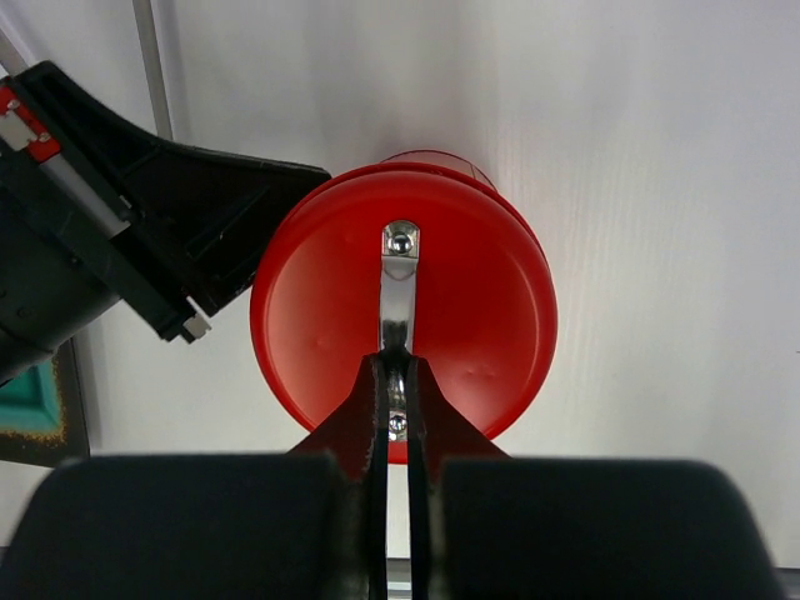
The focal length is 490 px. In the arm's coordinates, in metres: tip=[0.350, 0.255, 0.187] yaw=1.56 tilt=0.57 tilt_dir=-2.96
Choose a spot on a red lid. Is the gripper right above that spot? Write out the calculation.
Red lid: pixel (484, 315)
Spot straight below the gripper: (405, 346)
Error right in the image ≈ 0.026 m
Error up in the image ≈ 0.011 m
Image right, in the arm's axes = (cos(yaw), sin(yaw)) = (cos(1.56), sin(1.56)) = (0.011, 1.000)
Image up, in the arm's axes = (-sin(yaw), cos(yaw)) = (-1.000, 0.011)
Move = error right × image right + error up × image up = 0.026 × (0.011, 1.000) + 0.011 × (-1.000, 0.011) = (-0.011, 0.026) m
Goal = tip + move = (0.350, 0.255) + (-0.011, 0.026) = (0.339, 0.281) m
Distance to move = √((-0.011)² + 0.026²) = 0.028 m
Lined up (within 0.02 m)? 0.028 ≥ 0.02, so no
